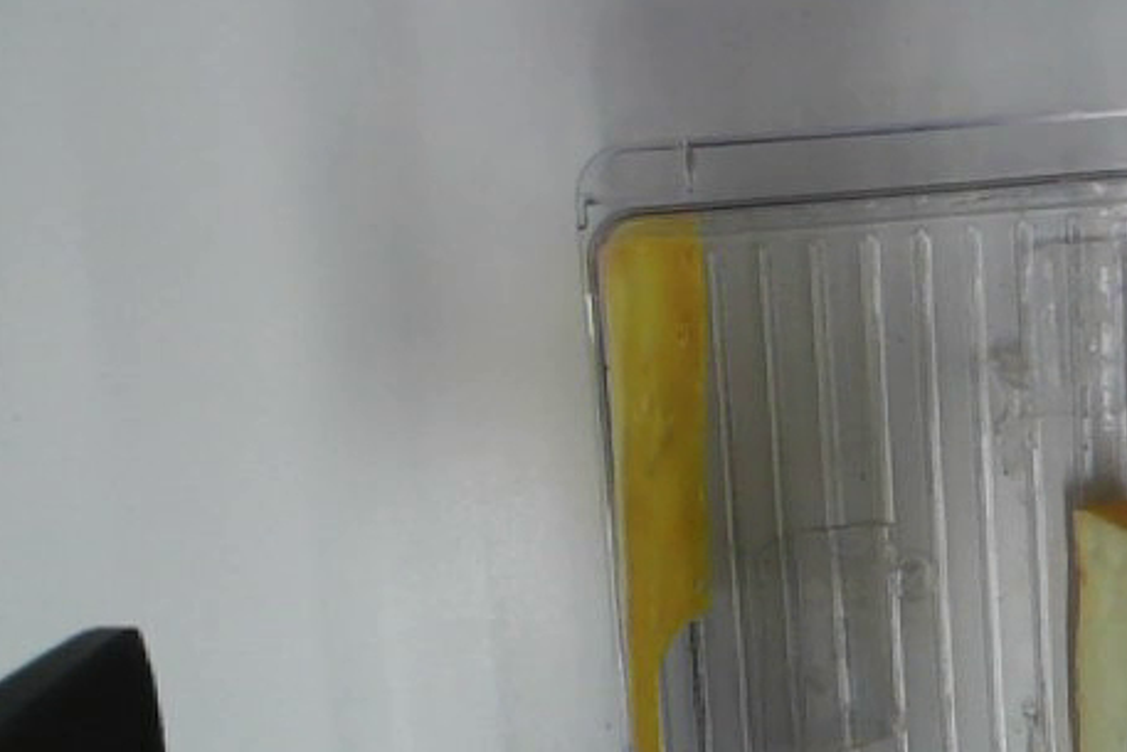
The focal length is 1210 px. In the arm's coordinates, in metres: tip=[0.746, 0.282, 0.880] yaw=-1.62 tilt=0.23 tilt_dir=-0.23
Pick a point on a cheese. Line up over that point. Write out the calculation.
Cheese: at (659, 469)
Going straight down, the gripper lands at: (608, 435)
Offset right in the image ≈ 0.009 m
Offset up in the image ≈ -0.003 m
Image right, in the arm's axes = (cos(yaw), sin(yaw)) = (cos(-1.62), sin(-1.62)) = (-0.049, -0.999)
Image up, in the arm's axes = (-sin(yaw), cos(yaw)) = (0.999, -0.049)
Move = offset right × image right + offset up × image up = 0.009 × (-0.049, -0.999) + (-0.003) × (0.999, -0.049) = (-0.003, -0.009) m
Goal = tip + move = (0.746, 0.282) + (-0.003, -0.009) = (0.743, 0.273) m
Length of the move = √((-0.003)² + (-0.009)²) = 0.009 m
Lined up before the move (within 0.02 m)? 0.009 < 0.02, so yes
